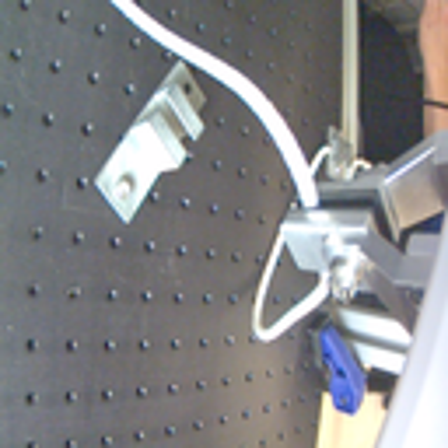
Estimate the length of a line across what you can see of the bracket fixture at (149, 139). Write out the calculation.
Physical size ≈ 3.7 cm
Opposite edges: (130, 126), (181, 162)
Size in the image = √((181 − 130)² + (162 − 126)²) = 62 px
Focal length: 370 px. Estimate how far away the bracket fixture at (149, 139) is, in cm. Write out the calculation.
Depth = focal length × physical size / size in the image = 370 × 3.7 / 62 = 22.1 cm
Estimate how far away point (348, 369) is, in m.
0.330
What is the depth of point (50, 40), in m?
0.193
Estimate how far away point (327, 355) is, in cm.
34.2
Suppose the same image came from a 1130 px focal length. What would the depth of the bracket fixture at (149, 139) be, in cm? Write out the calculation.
Depth = focal length × physical size / size in the image = 1130 × 3.7 / 62 = 67.4 cm
